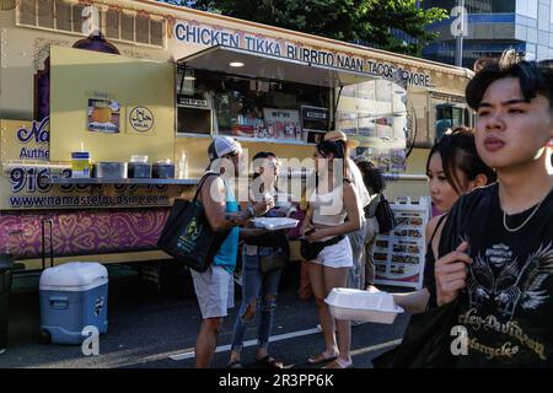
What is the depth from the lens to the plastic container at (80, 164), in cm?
538.7
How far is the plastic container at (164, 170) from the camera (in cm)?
587.9
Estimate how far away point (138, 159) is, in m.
5.777
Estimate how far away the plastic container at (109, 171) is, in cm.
548.4
